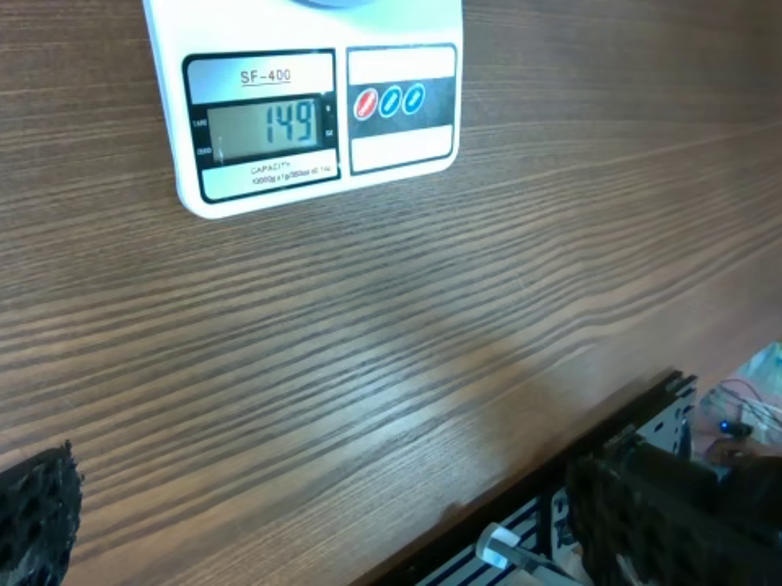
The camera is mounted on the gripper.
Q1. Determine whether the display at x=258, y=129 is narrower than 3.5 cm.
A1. yes

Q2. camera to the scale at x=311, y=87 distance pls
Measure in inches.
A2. 9 in

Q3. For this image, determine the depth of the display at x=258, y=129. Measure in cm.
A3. 21 cm

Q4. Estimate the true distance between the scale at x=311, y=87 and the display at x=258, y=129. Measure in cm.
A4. 3 cm

